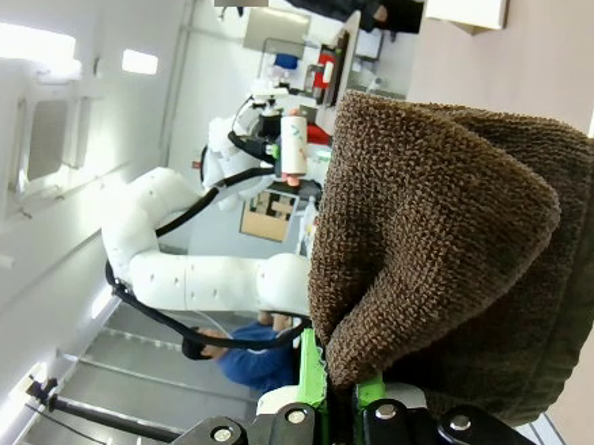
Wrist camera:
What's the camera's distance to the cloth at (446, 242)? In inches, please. Depth: 4.0 inches.
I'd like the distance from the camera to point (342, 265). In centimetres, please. Around 11.5 centimetres.
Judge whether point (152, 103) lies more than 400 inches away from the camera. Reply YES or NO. NO
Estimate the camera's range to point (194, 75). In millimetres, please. About 5741 millimetres from the camera.
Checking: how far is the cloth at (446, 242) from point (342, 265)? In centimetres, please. I'd say 2.6 centimetres.
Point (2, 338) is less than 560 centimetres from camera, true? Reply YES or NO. YES
